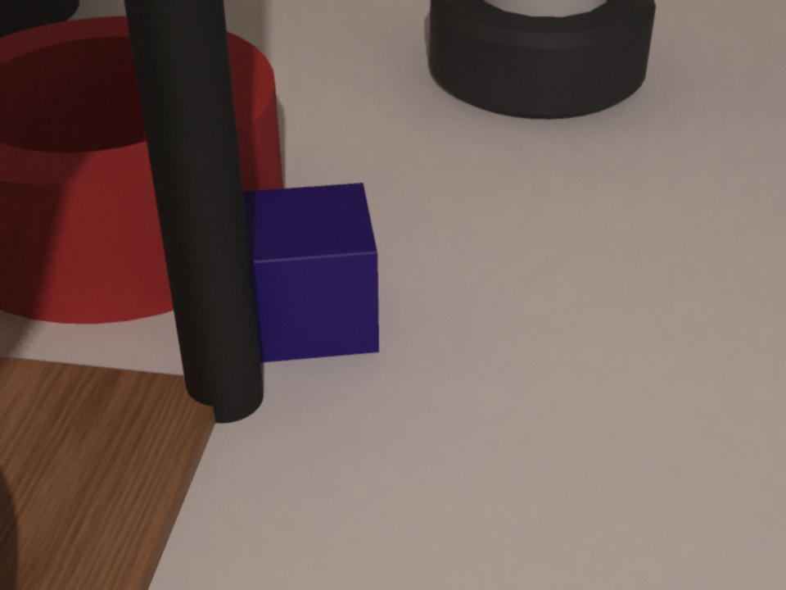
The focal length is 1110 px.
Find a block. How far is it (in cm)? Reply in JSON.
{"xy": [313, 271], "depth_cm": 29.4}
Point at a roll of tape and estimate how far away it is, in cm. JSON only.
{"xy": [104, 199], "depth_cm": 30.1}
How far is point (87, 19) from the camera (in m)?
0.380
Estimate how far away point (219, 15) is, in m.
0.230
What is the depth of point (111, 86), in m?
0.380
